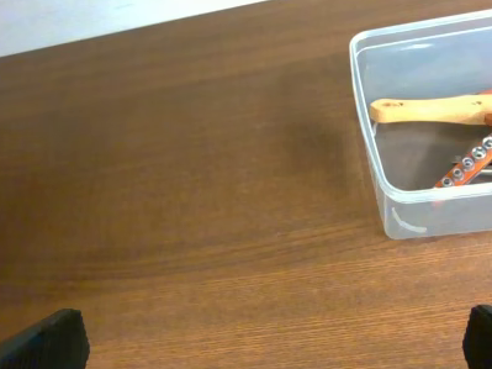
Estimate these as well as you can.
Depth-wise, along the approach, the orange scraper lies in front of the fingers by 12.5 inches.
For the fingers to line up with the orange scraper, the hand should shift 7.9 inches right.
